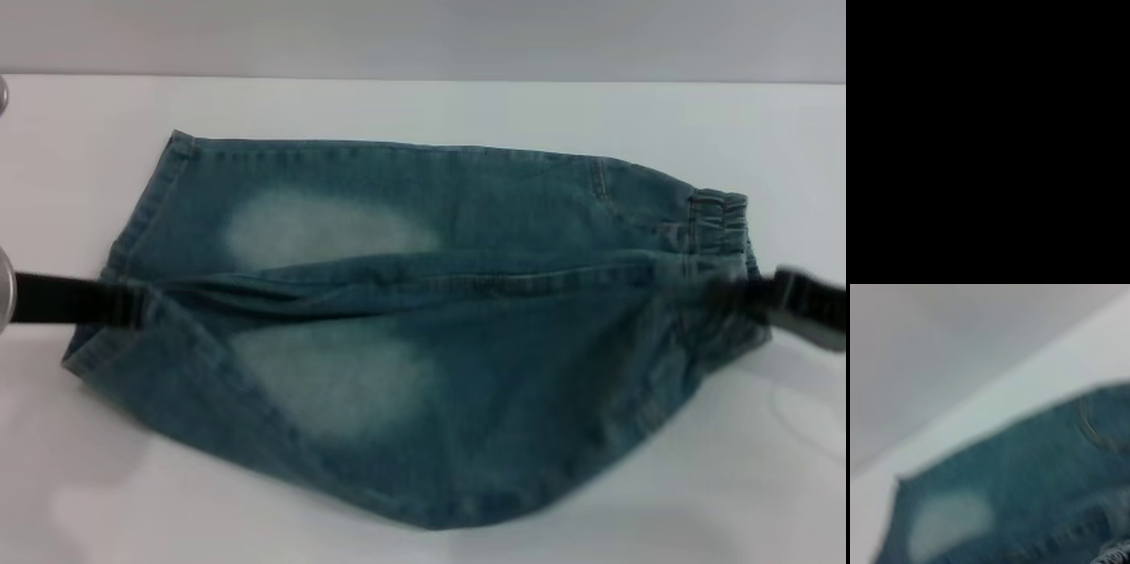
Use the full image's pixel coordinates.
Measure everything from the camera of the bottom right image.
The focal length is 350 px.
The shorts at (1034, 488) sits 35.4cm from the camera.
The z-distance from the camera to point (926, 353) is 45.0cm.
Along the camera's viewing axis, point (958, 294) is 37.8cm out.
